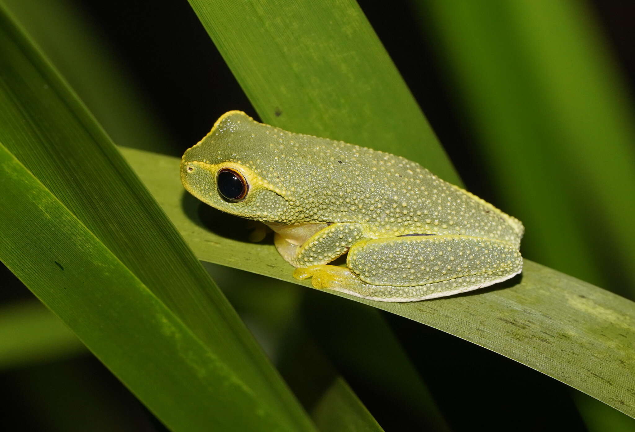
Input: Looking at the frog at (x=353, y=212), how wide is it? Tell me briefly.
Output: Roughly 0.6 inches.
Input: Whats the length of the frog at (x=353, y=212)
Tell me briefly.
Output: About 1.5 inches, I think.
